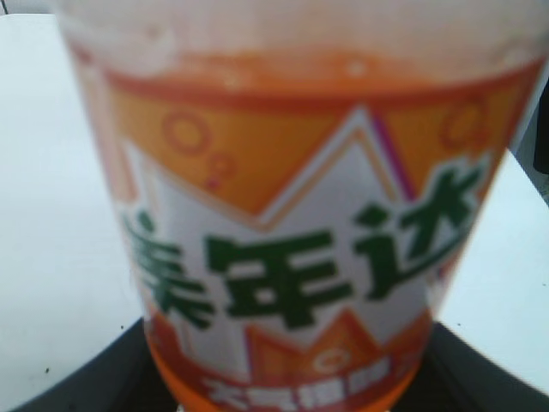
Give me the range from the camera to the spot at pixel (67, 223). Answer in m. Roughly is fine. Approximately 0.23 metres.
From the camera's point of view, is the spot at pixel (63, 181) or the spot at pixel (111, 248) farther away? The spot at pixel (63, 181) sits farther back.
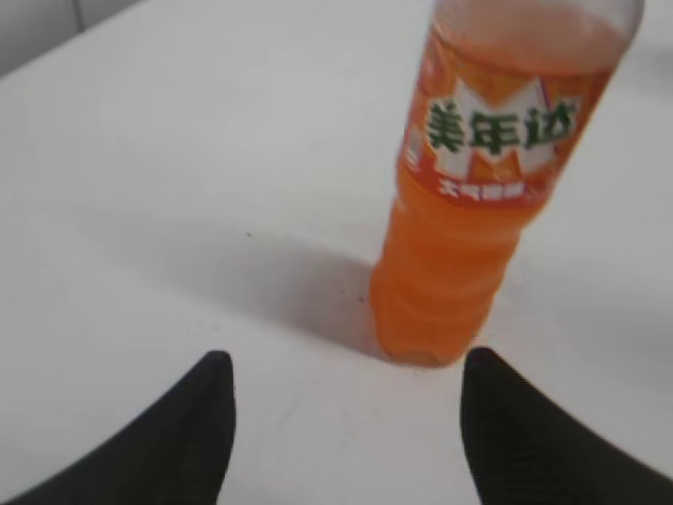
Give me the range from the camera to the spot at pixel (109, 158). Answer in m. Roughly is fine. Approximately 0.30 metres.
From the camera's point of view, is the spot at pixel (88, 413) or the spot at pixel (9, 77) farther away? The spot at pixel (9, 77) sits farther back.
